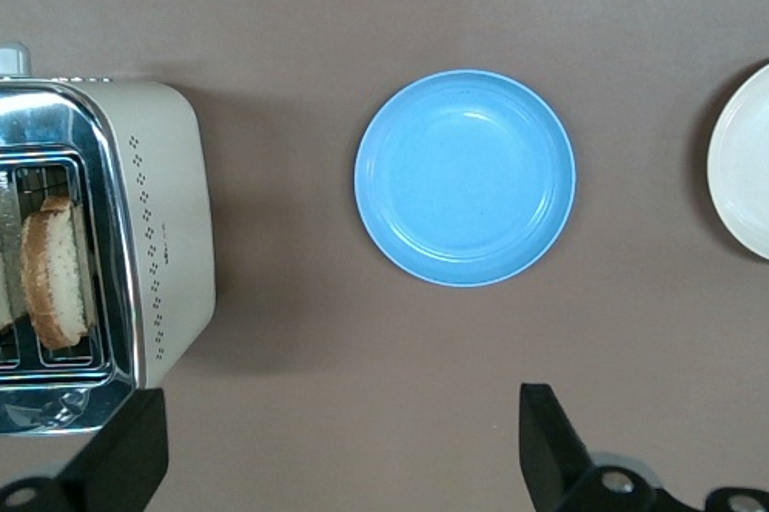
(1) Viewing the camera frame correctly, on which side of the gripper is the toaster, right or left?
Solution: left
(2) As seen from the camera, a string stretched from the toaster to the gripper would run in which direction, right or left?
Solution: right
